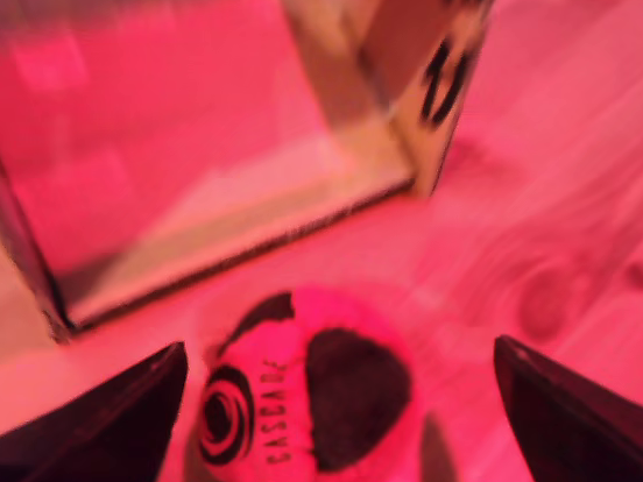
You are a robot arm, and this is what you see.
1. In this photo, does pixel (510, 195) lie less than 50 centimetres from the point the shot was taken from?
yes
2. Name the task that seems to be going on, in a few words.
Probably picking up the ball
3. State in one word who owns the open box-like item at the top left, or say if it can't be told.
Unknown
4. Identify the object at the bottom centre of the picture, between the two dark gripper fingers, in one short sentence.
It is a round, ball-like object with dark and light panels, possibly a footbag or juggling ball.
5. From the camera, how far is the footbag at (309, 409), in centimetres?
The footbag at (309, 409) lies at roughly 11.6 centimetres from the camera.
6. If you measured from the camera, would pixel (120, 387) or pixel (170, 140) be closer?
Between pixel (120, 387) and pixel (170, 140), the one that comes first in depth is pixel (120, 387).
